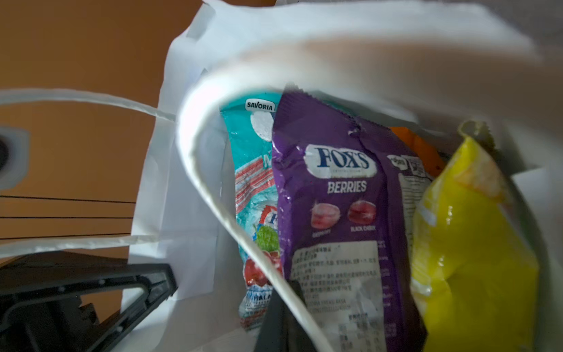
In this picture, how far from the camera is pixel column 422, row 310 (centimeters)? Around 8.9 centimeters.
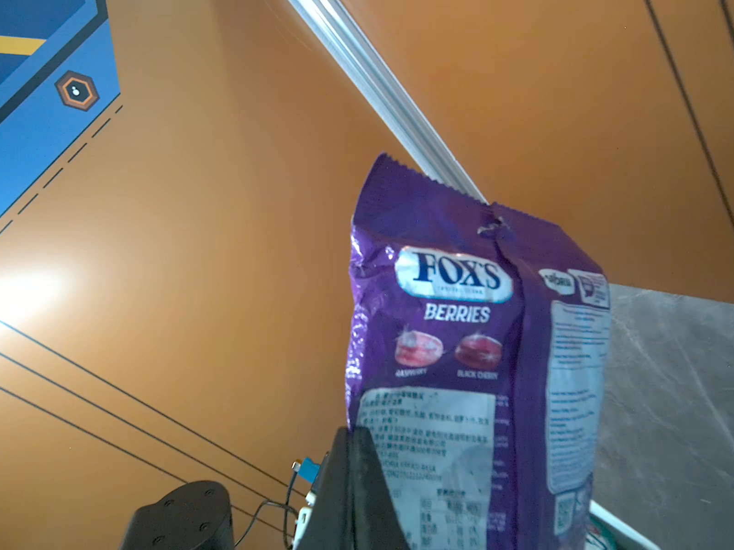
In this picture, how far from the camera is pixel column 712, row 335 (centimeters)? Around 43.3 centimeters.
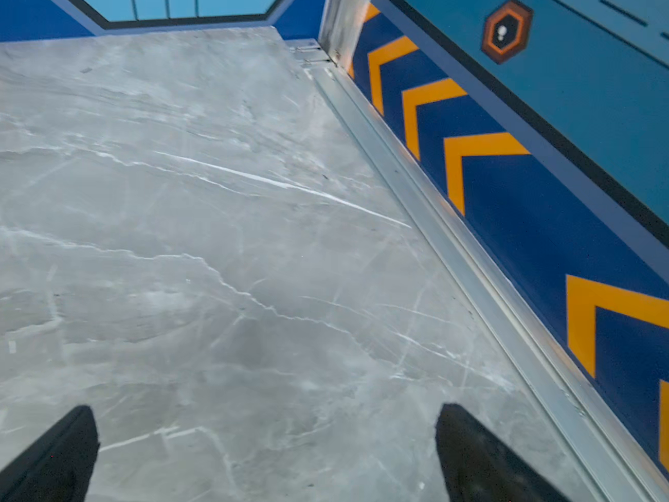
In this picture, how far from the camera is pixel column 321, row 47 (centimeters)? Around 48.5 centimeters.
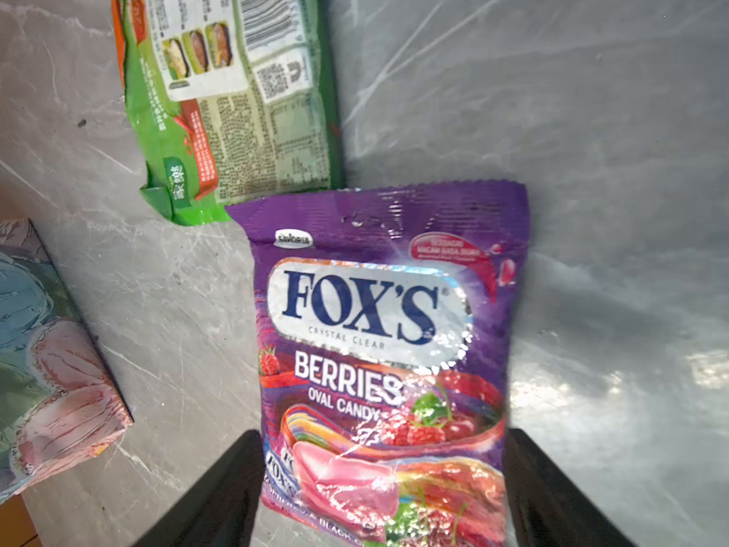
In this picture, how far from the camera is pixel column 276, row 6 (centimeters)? Around 13.0 centimeters.
